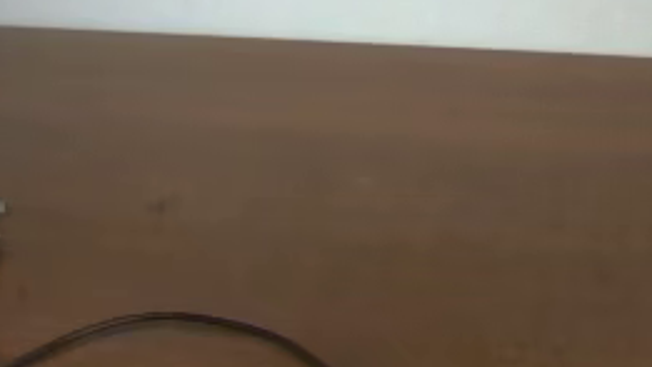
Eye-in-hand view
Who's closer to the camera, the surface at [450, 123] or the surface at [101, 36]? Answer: the surface at [450, 123]
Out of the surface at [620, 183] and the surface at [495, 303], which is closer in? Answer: the surface at [495, 303]
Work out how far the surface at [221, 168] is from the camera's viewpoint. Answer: about 50.2 centimetres
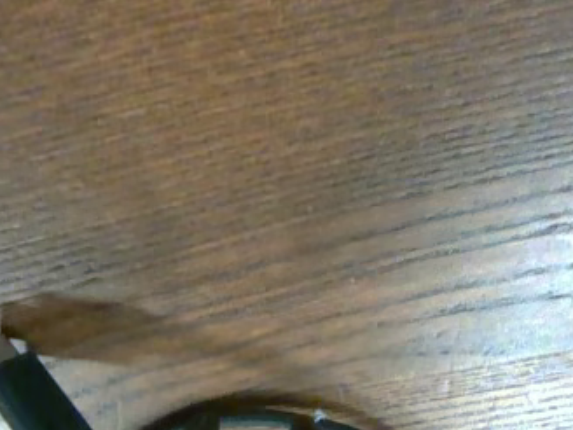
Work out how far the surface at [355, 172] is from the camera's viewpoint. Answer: about 11.3 centimetres
